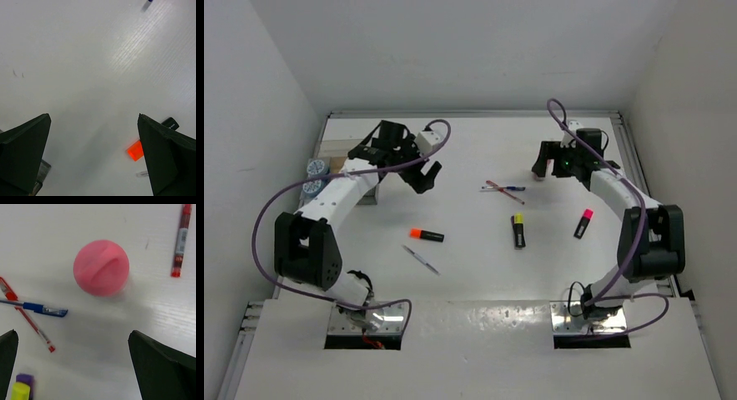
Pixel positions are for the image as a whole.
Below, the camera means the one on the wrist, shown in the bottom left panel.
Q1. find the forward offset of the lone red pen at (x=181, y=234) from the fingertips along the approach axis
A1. 13.2cm

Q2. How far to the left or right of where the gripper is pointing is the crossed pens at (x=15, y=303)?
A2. Left by 8.7cm

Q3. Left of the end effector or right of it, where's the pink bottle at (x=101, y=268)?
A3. Right

